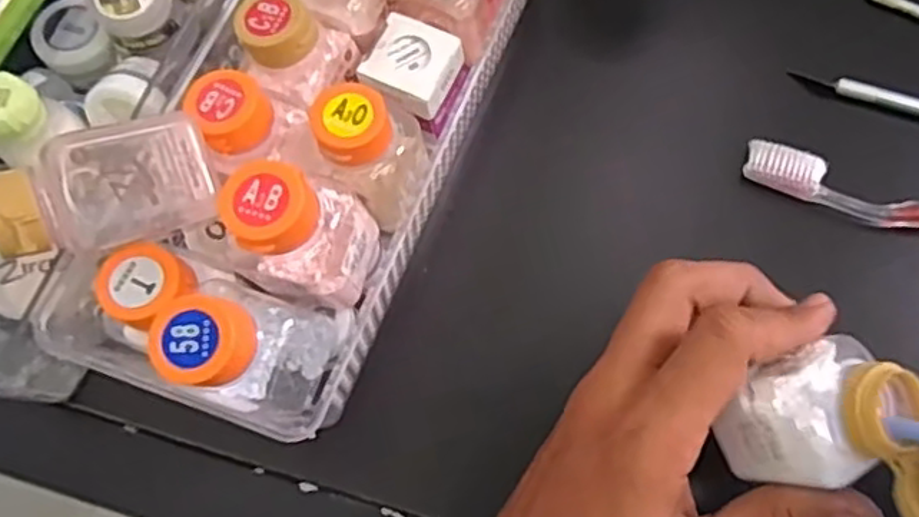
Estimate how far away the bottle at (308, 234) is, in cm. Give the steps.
Endpoints: (217, 195), (370, 274)
Actual size ~ 6.4 cm
Apparent size = sqrt((370 - 217)**2 + (274 - 195)**2) = 172 px
Focal length ~ 830 px
Depth = focal length * actual size / apparent size = 830 * 6.4 / 172 = 30.9 cm
